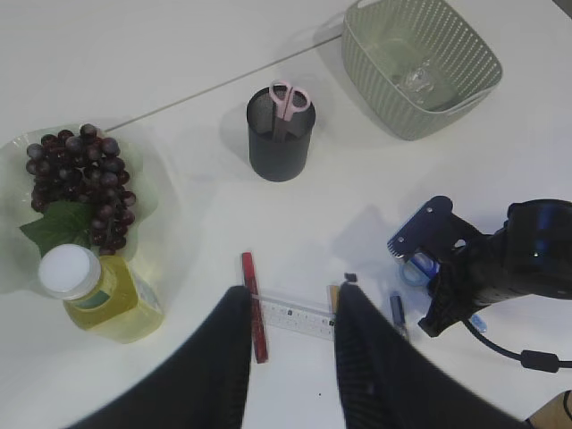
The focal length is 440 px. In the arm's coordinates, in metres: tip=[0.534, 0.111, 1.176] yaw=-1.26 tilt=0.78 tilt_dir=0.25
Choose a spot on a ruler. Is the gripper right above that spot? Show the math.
Ruler: at (290, 316)
Going straight down, the gripper lands at: (267, 375)
Gap right in the picture ≈ 0.026 m
Gap up in the picture ≈ 0.065 m
Picture right, in the arm's axes = (cos(yaw), sin(yaw)) = (cos(-1.26), sin(-1.26)) = (0.306, -0.952)
Picture up, in the arm's axes = (-sin(yaw), cos(yaw)) = (0.952, 0.306)
Move = gap right × picture right + gap up × picture up = 0.026 × (0.306, -0.952) + 0.065 × (0.952, 0.306) = (0.070, -0.005) m
New position = tip + move = (0.534, 0.111) + (0.070, -0.005) = (0.604, 0.106) m
Length of the move = √(0.070² + (-0.005)²) = 0.070 m
Lined up (within 0.02 m)? 0.070 ≥ 0.02, so no
